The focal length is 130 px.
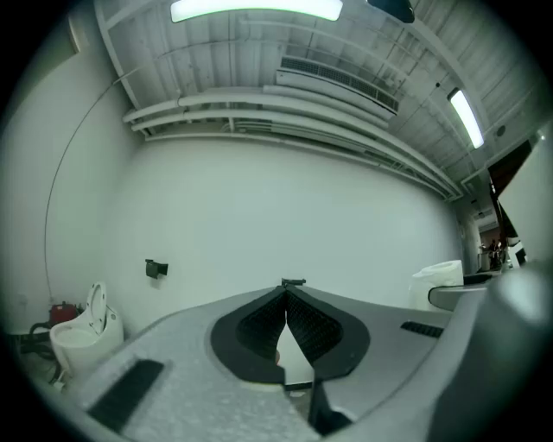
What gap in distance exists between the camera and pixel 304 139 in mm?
1449

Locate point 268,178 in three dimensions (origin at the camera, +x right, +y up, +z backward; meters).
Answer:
(-0.103, 0.411, -1.231)

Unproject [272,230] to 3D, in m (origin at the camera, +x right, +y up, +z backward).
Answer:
(-0.052, -0.088, -1.076)

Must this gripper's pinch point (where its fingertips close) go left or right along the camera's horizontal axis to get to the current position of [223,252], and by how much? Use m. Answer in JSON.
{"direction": "left", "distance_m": 0.448}

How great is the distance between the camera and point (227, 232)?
102.3 cm

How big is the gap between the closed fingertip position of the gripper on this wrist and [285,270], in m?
0.949

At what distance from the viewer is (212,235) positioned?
1.000 meters

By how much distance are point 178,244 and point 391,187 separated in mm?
2599

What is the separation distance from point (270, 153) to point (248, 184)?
467 mm

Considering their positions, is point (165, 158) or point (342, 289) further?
point (165, 158)

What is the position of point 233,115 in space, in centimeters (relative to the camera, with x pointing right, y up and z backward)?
(-44.6, 104.3, -104.5)

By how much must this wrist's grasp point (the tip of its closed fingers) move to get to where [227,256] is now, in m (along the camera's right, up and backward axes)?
(-0.410, -0.234, -0.856)

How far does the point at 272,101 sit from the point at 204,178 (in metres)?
0.964

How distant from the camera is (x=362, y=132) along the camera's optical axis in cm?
116.2

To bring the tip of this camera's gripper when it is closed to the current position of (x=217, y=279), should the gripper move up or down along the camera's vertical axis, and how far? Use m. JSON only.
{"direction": "down", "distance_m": 0.403}

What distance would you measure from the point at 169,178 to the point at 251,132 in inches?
40.93

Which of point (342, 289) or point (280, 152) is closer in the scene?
point (342, 289)

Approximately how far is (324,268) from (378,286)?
656mm

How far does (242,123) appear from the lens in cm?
121.9

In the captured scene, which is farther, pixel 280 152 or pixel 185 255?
pixel 280 152

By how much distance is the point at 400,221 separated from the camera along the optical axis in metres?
1.327

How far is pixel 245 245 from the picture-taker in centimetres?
101.3

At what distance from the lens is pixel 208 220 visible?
103.1 cm

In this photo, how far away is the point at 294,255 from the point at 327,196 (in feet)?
2.216

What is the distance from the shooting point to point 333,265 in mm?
1052
